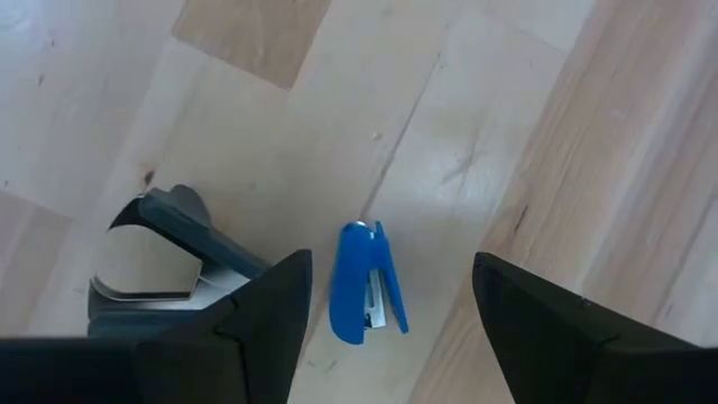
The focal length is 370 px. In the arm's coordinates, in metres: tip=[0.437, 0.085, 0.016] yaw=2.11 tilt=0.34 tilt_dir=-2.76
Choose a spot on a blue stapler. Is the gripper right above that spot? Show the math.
Blue stapler: pixel (365, 271)
Spot straight below the gripper: (390, 260)
Gap right in the image ~ -0.008 m
Gap up in the image ~ -0.004 m
Image right, in the arm's axes = (cos(yaw), sin(yaw)) = (cos(2.11), sin(2.11)) = (-0.513, 0.858)
Image up, in the arm's axes = (-sin(yaw), cos(yaw)) = (-0.858, -0.513)
Move = gap right * image right + gap up * image up = -0.008 * (-0.513, 0.858) + (-0.004) * (-0.858, -0.513) = (0.008, -0.005) m
Goal = tip + move = (0.437, 0.085) + (0.008, -0.005) = (0.445, 0.080) m
Length of the move = sqrt(0.008**2 + (-0.005)**2) = 0.009 m
Lined up (within 0.02 m)? 0.009 < 0.02, so yes
